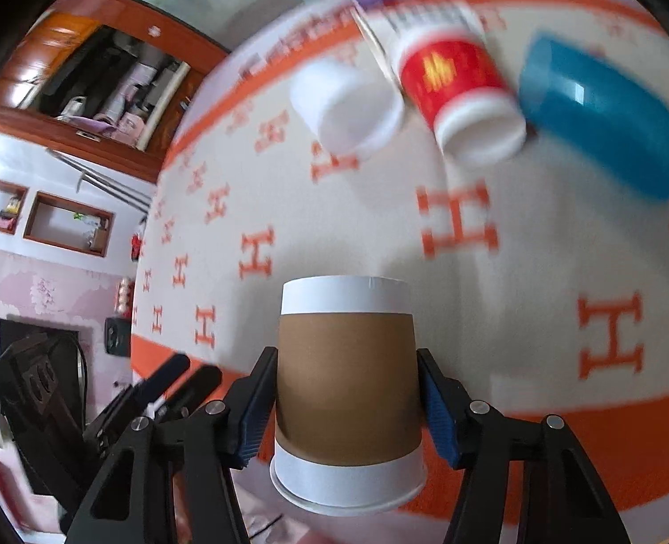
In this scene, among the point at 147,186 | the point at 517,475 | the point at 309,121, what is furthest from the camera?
the point at 147,186

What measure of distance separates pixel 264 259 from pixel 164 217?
356 millimetres

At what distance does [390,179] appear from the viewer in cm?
18.4

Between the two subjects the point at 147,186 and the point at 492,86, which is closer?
the point at 492,86

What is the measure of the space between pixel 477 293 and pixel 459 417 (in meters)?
0.086

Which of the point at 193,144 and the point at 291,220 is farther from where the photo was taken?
the point at 193,144

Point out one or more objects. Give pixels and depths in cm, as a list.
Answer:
- brown paper cup [348,383]: 8.5 cm

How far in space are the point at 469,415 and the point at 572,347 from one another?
0.289 feet

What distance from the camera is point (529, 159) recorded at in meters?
0.129

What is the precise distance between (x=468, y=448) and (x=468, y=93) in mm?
150

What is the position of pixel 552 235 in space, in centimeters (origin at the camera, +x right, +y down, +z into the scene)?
(12.1, -2.3, 11.6)

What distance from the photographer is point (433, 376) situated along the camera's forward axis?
0.304 ft

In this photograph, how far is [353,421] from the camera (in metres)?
0.081

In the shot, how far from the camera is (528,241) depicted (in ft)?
0.406

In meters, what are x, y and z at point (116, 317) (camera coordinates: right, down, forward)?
(-1.334, 0.245, 1.244)

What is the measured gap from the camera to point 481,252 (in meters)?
0.139

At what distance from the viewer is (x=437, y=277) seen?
0.499 feet

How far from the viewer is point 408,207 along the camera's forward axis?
17.2 centimetres
